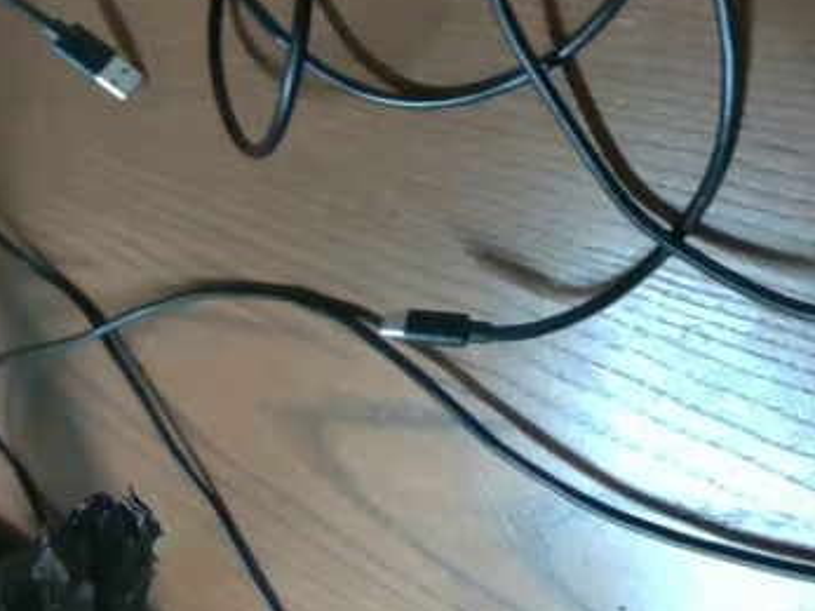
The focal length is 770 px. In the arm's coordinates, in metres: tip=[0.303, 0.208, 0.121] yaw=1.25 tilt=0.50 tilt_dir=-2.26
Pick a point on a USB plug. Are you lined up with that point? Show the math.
USB plug: at (81, 45)
Spot straight below the gripper: (731, 309)
Gap right in the image: about -0.239 m
Gap up in the image: about 0.075 m
Image right, in the arm's axes = (cos(yaw), sin(yaw)) = (cos(1.25), sin(1.25)) = (0.315, 0.949)
Image up, in the arm's axes = (-sin(yaw), cos(yaw)) = (-0.949, 0.315)
Move = gap right * image right + gap up * image up = -0.239 * (0.315, 0.949) + 0.075 * (-0.949, 0.315) = (-0.146, -0.203) m
New position = tip + move = (0.303, 0.208) + (-0.146, -0.203) = (0.157, 0.005) m
Length of the move = sqrt((-0.146)^2 + (-0.203)^2) = 0.250 m
Lined up (within 0.02 m)? 0.250 >= 0.02, so no
